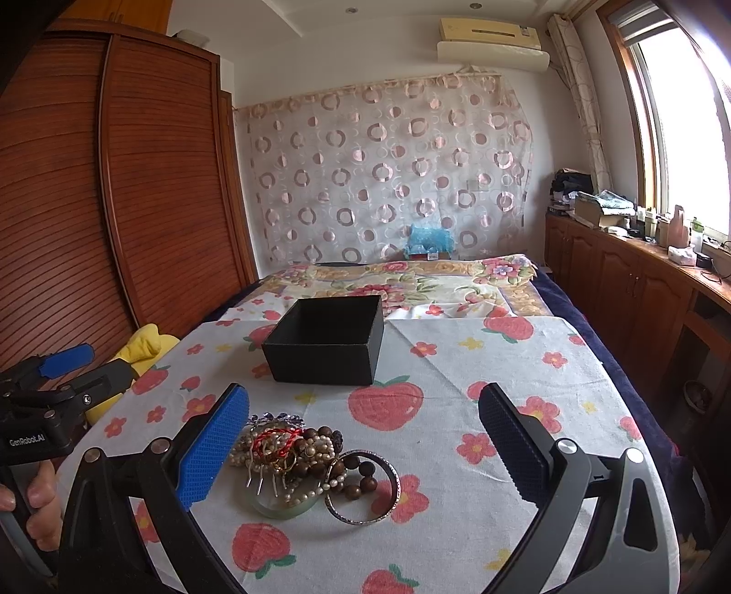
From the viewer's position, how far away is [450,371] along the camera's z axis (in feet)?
1.026

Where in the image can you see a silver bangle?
(366,487)

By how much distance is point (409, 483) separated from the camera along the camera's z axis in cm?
19.3

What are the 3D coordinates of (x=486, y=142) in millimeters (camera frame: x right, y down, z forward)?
(898, -1217, 1670)

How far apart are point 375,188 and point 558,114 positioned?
1679 millimetres

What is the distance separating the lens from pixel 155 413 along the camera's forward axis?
0.920ft

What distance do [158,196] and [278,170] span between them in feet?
4.619

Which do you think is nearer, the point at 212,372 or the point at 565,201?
the point at 212,372

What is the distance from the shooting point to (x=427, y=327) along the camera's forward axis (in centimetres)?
40.8

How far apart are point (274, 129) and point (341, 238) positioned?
3.614 ft

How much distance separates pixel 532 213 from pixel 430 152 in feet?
3.022

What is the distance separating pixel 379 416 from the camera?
0.267 metres

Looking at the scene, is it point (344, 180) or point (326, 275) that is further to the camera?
point (344, 180)

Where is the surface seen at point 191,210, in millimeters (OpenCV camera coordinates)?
(-758, -428, 1011)

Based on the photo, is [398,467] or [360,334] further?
[360,334]

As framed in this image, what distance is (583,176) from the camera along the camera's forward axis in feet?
4.616

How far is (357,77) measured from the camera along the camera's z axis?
1.633 m

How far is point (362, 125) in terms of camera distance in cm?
179.4
